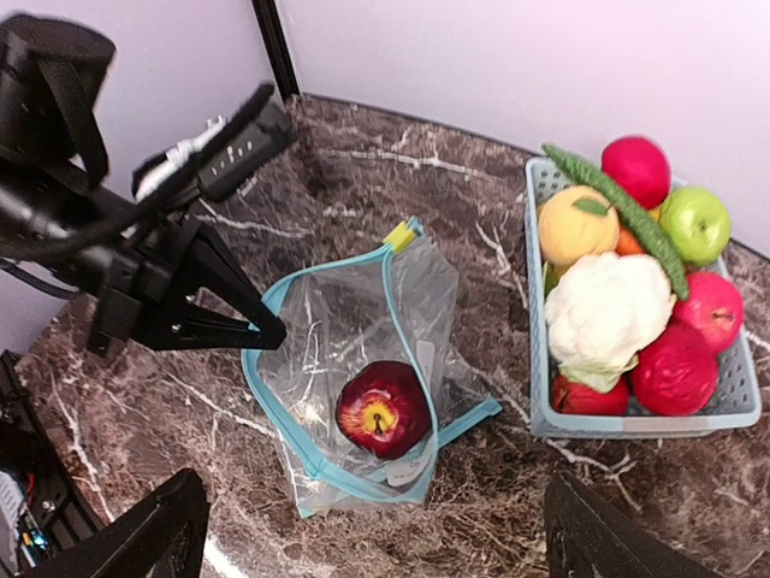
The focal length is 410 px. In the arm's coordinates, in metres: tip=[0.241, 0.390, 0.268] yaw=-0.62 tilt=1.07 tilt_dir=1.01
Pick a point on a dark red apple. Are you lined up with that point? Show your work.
Dark red apple: pixel (383, 408)
Spot straight below the gripper: (411, 532)
Offset right in the image ≈ -0.010 m
Offset up in the image ≈ 0.069 m
Image right, in the arm's axes = (cos(yaw), sin(yaw)) = (cos(-0.62), sin(-0.62)) = (0.814, -0.581)
Image up, in the arm's axes = (-sin(yaw), cos(yaw)) = (0.581, 0.814)
Move = offset right × image right + offset up × image up = -0.010 × (0.814, -0.581) + 0.069 × (0.581, 0.814) = (0.032, 0.062) m
New position = tip + move = (0.241, 0.390) + (0.032, 0.062) = (0.273, 0.452) m
Distance to move = √(0.032² + 0.062²) = 0.070 m
Lined up (within 0.02 m)? 0.070 ≥ 0.02, so no
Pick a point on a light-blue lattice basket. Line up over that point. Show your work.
Light-blue lattice basket: pixel (637, 424)
Spot straight below the gripper: (411, 532)
Offset right in the image ≈ 0.172 m
Offset up in the image ≈ 0.053 m
Image right, in the arm's axes = (cos(yaw), sin(yaw)) = (cos(-0.62), sin(-0.62)) = (0.814, -0.581)
Image up, in the arm's axes = (-sin(yaw), cos(yaw)) = (0.581, 0.814)
Move = offset right × image right + offset up × image up = 0.172 × (0.814, -0.581) + 0.053 × (0.581, 0.814) = (0.171, -0.057) m
New position = tip + move = (0.241, 0.390) + (0.171, -0.057) = (0.412, 0.333) m
Distance to move = √(0.171² + (-0.057)²) = 0.180 m
Lined up before moving (within 0.02 m)? 0.180 ≥ 0.02, so no
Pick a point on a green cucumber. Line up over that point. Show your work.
Green cucumber: pixel (641, 222)
Spot straight below the gripper: (411, 532)
Offset right in the image ≈ 0.222 m
Offset up in the image ≈ 0.215 m
Image right, in the arm's axes = (cos(yaw), sin(yaw)) = (cos(-0.62), sin(-0.62)) = (0.814, -0.581)
Image up, in the arm's axes = (-sin(yaw), cos(yaw)) = (0.581, 0.814)
Move = offset right × image right + offset up × image up = 0.222 × (0.814, -0.581) + 0.215 × (0.581, 0.814) = (0.306, 0.046) m
New position = tip + move = (0.241, 0.390) + (0.306, 0.046) = (0.547, 0.436) m
Distance to move = √(0.306² + 0.046²) = 0.309 m
Lined up before moving (within 0.02 m)? 0.309 ≥ 0.02, so no
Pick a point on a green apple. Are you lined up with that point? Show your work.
Green apple: pixel (696, 223)
Spot straight below the gripper: (411, 532)
Offset right in the image ≈ 0.277 m
Offset up in the image ≈ 0.205 m
Image right, in the arm's axes = (cos(yaw), sin(yaw)) = (cos(-0.62), sin(-0.62)) = (0.814, -0.581)
Image up, in the arm's axes = (-sin(yaw), cos(yaw)) = (0.581, 0.814)
Move = offset right × image right + offset up × image up = 0.277 × (0.814, -0.581) + 0.205 × (0.581, 0.814) = (0.345, 0.006) m
New position = tip + move = (0.241, 0.390) + (0.345, 0.006) = (0.586, 0.396) m
Distance to move = √(0.345² + 0.006²) = 0.345 m
Lined up (within 0.02 m)? 0.345 ≥ 0.02, so no
